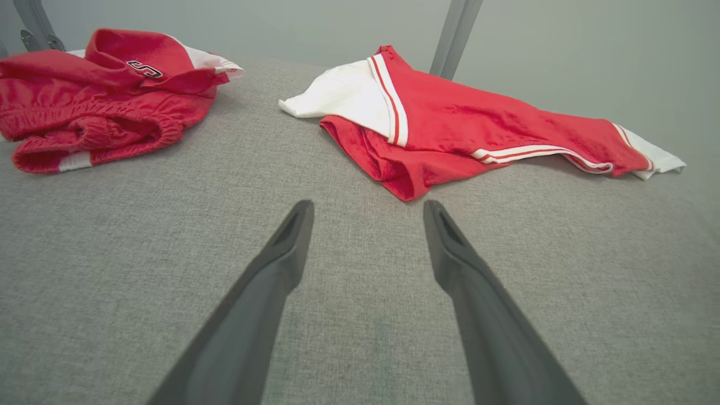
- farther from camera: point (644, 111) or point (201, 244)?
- point (644, 111)
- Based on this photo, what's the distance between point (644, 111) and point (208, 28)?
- 1149 millimeters
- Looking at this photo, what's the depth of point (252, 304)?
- 67 millimeters
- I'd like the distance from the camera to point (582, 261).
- 193 millimeters
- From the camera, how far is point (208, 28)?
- 612 millimeters
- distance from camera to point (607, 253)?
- 202 millimeters
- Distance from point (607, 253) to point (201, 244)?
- 284 millimeters
